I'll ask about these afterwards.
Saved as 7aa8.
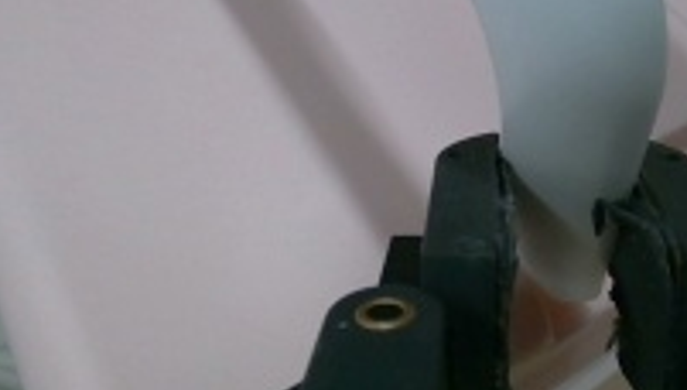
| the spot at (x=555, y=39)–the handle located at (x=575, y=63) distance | 0.003 m. |
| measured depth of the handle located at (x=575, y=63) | 0.077 m. |
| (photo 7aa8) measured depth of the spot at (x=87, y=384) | 0.130 m. |
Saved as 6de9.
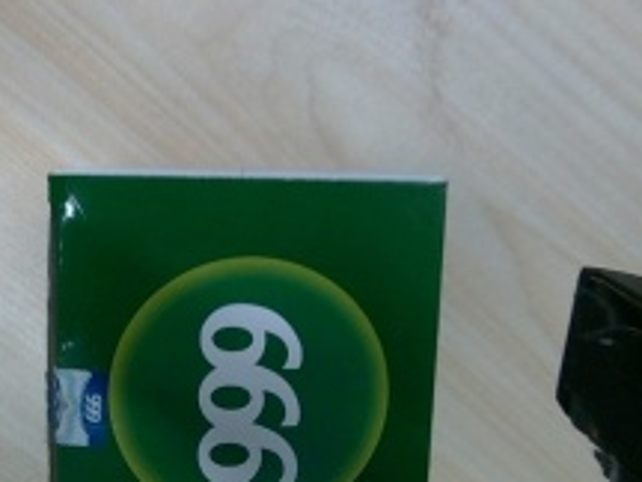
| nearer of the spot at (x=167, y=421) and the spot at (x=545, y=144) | The spot at (x=167, y=421). |
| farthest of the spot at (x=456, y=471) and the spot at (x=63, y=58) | The spot at (x=456, y=471). |
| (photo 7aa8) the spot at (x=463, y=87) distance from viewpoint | 0.164 m. |
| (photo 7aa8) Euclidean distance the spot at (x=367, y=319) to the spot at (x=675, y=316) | 0.030 m. |
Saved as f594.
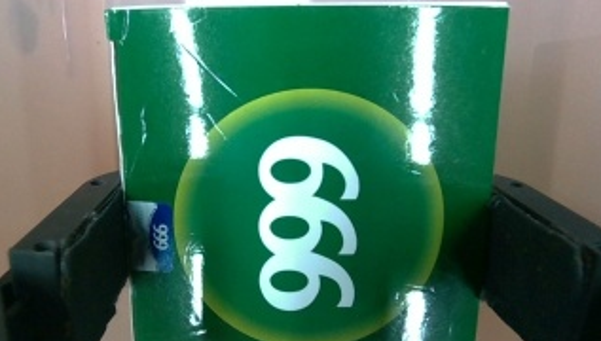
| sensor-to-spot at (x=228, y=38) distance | 0.074 m. |
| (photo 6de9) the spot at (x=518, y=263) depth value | 0.221 m. |
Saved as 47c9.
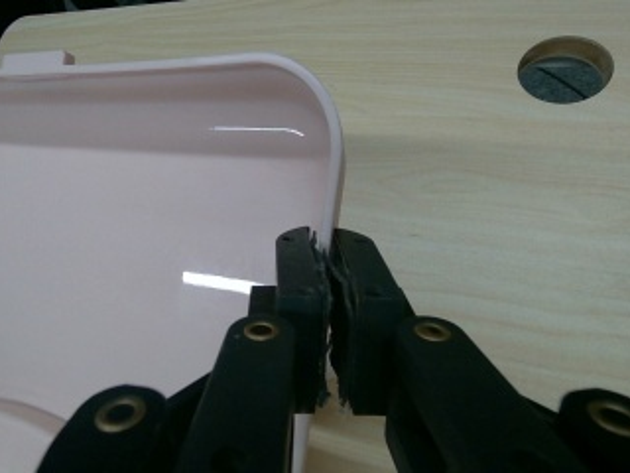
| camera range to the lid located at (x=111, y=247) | 0.176 m. |
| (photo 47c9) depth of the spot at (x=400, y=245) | 0.258 m. |
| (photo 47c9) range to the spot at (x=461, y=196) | 0.259 m. |
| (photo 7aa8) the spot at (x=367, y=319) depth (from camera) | 0.072 m. |
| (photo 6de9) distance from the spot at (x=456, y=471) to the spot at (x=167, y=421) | 0.135 m. |
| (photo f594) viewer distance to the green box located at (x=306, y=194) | 0.080 m. |
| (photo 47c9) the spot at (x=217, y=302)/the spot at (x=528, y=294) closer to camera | The spot at (x=217, y=302). |
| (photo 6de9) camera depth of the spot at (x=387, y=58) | 0.204 m. |
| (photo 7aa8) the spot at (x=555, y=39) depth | 0.076 m. |
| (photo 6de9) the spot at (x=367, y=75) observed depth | 0.203 m. |
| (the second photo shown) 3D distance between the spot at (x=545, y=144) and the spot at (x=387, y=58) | 0.057 m. |
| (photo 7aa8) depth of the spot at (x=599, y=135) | 0.082 m. |
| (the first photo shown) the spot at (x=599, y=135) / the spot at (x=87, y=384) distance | 0.091 m. |
